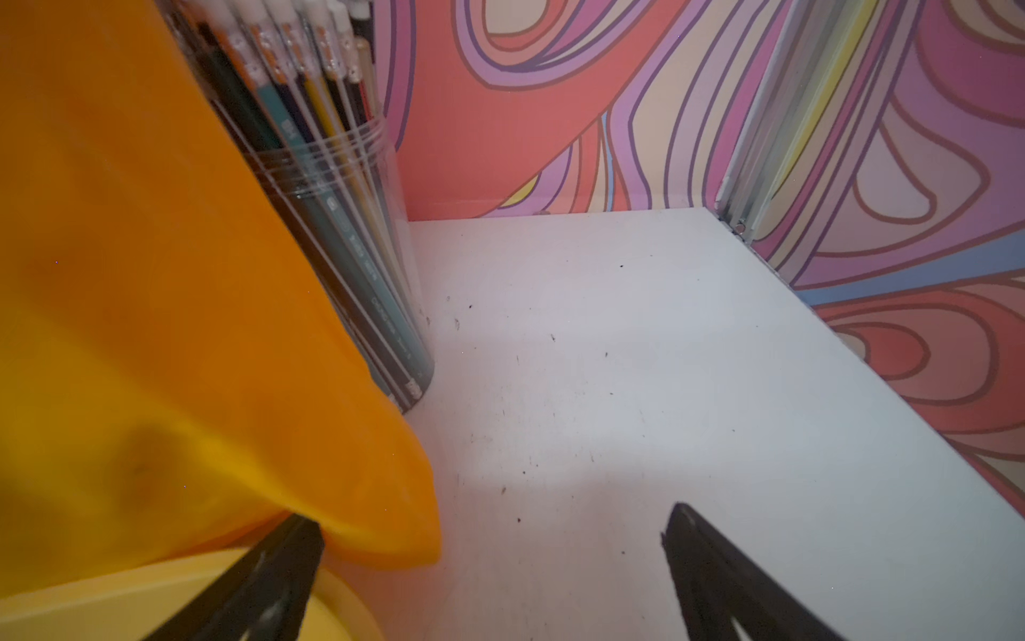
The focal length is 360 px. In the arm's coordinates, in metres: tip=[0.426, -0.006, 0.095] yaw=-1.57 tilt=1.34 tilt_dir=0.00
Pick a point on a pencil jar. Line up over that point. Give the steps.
Pencil jar: pixel (343, 232)
Where the gripper would land: (497, 619)
Error right in the picture: about -0.065 m
Error up in the picture: about 0.096 m
Picture right, in the arm's axes = (cos(yaw), sin(yaw)) = (cos(-1.57), sin(-1.57)) = (0.001, -1.000)
Picture up, in the arm's axes = (-sin(yaw), cos(yaw)) = (1.000, 0.001)
Move = error right * picture right + error up * picture up = -0.065 * (0.001, -1.000) + 0.096 * (1.000, 0.001) = (0.096, 0.065) m
New position = tip + move = (0.426, -0.006) + (0.096, 0.065) = (0.522, 0.059) m
Length of the move = sqrt(0.096^2 + 0.065^2) = 0.116 m
Lined up to begin with (within 0.02 m)? 0.116 >= 0.02, so no
